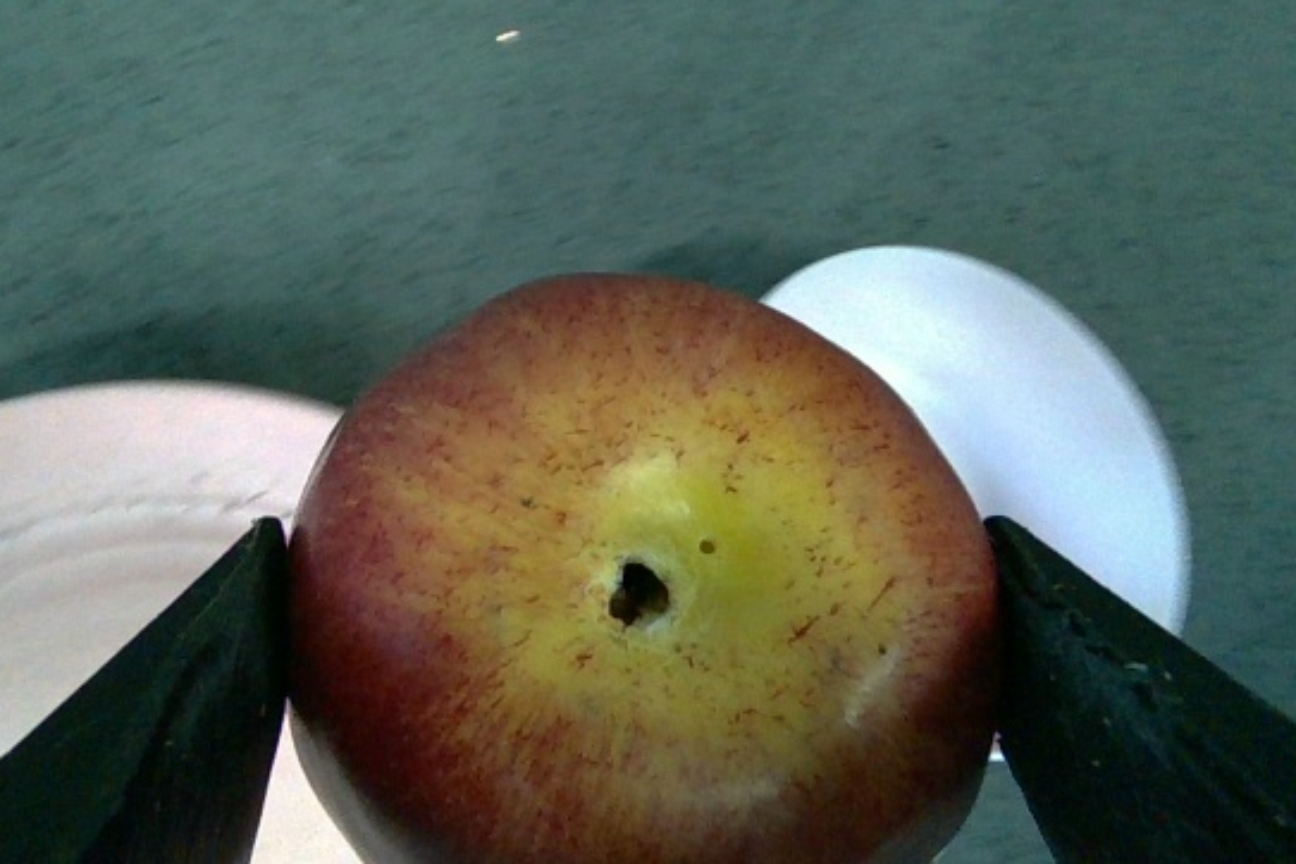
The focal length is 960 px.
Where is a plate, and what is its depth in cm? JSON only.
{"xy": [1044, 423], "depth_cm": 24.3}
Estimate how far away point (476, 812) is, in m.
0.077
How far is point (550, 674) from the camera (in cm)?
7.8
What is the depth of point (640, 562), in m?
0.083
